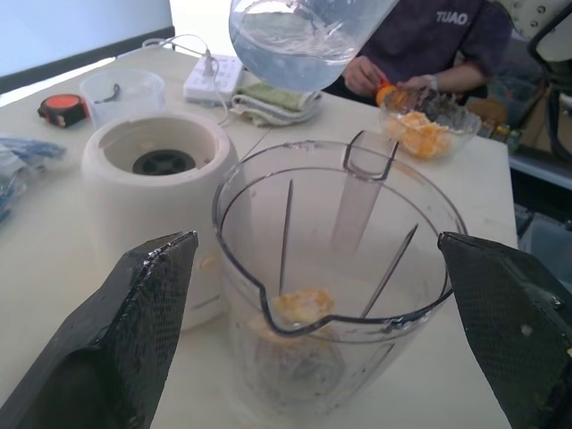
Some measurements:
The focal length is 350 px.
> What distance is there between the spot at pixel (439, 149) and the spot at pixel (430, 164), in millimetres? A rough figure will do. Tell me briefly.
Somewhere around 28mm.
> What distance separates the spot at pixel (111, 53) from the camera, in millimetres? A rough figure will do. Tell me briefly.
Close to 891mm.
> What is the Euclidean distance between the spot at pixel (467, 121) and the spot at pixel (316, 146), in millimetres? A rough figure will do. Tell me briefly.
Around 468mm, point to point.
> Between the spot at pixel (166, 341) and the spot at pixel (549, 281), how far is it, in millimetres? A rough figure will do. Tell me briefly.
Straight line: 78mm.
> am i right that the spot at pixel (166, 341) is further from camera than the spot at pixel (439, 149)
Nope
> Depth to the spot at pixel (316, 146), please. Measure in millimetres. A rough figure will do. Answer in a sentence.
I'd estimate 232mm.
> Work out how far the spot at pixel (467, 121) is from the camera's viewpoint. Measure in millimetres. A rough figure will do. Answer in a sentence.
It's 585mm away.
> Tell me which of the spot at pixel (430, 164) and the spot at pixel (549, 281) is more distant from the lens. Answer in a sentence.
That would be the spot at pixel (430, 164).
